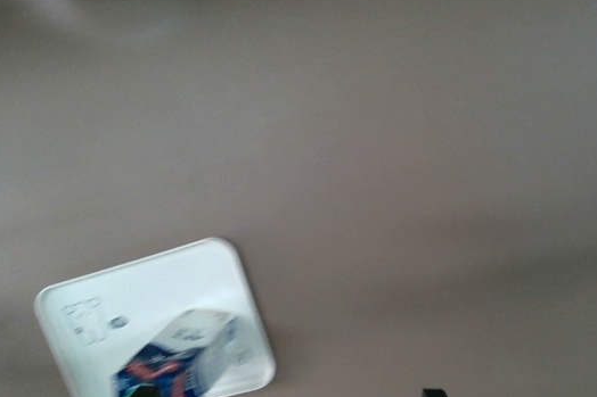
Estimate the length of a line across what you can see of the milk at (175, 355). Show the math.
Actual size ≈ 8.9 cm
Edge pixels: (155, 337), (210, 387)
Apparent size = √((210 - 155)² + (387 - 337)²) = 74 px
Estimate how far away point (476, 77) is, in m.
0.513
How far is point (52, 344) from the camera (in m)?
0.643
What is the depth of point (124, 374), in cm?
43.0
